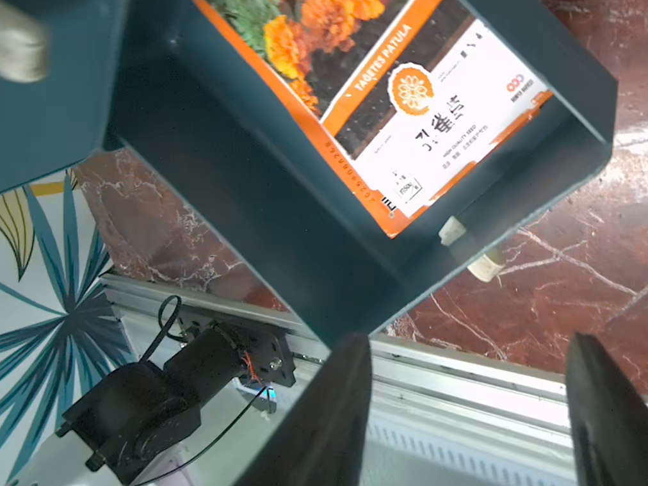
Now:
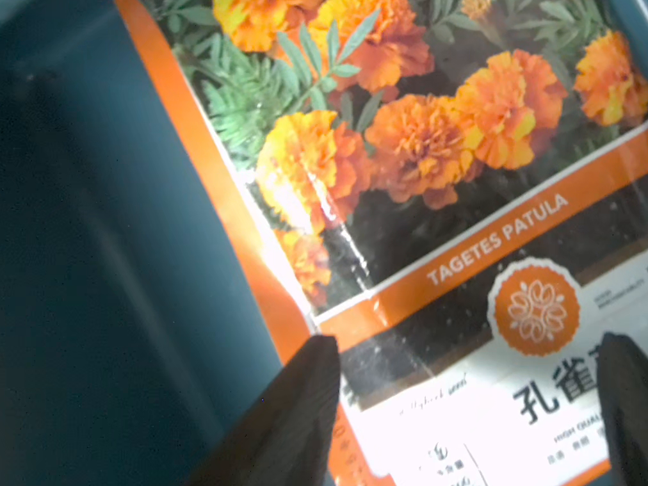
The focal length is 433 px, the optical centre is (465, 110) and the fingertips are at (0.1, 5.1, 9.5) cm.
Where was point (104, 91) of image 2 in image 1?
[201, 37]
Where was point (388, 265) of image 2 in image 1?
[336, 86]
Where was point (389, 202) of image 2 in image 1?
[324, 53]
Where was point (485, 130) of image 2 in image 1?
[354, 0]
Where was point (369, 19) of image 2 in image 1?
out of view
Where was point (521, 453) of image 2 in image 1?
[429, 165]
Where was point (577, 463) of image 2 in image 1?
[457, 165]
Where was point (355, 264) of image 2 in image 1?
[322, 90]
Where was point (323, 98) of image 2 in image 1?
[277, 9]
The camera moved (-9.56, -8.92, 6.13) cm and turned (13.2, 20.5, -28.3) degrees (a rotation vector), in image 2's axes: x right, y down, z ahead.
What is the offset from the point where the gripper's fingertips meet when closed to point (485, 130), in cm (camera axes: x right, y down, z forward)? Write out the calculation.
Match in image 1: (354, 0)
Lens distortion: small
Corrected for the turn = (354, 0) rotated by (-13.2, -20.5, 28.3) degrees = (233, 8)
Shift in x = 233 - 485 = -252 px
Pixels from centre = 233 - 465 = -232 px
Depth = (focal length × move right - pixels from centre × move ahead) / shift = (433 × (-9.56) - (-232) × 6.13) / (-252) = (-4139.48 - (-1422.16)) / (-252) = -2717.32 / (-252) = 10.8 cm
Right of the camera = (x - centre x) × depth / focal length = (485 - 465) × 10.8 / 433 = 0.5 cm
Down from the camera = (y - centre y) × depth / focal length = (130 - 110) × 10.8 / 433 = 0.5 cm
Offset = (right, down, depth) - fingertips = (0.5, 0.5, 10.8) - (0.1, 5.1, 9.5) = (0.4, -4.6, 1.3) cm
Between the fingers? no
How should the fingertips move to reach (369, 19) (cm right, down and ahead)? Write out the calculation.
Match in image 1: out of view, so can't triangulate
Estimated depth ≈ 11.6 cm
Right of the camera = (x - centre x) × depth / focal length = (369 - 465) × 11.6 / 433 = -2.6 cm
Down from the camera = (y - centre y) × depth / focal length = (19 - 110) × 11.6 / 433 = -2.4 cm
Offset = (right, down, depth) - fingertips = (-2.6, -2.4, 11.6) - (0.1, 5.1, 9.5) = (-2.7, -7.5, 2.1) cm
Between the fingers? no
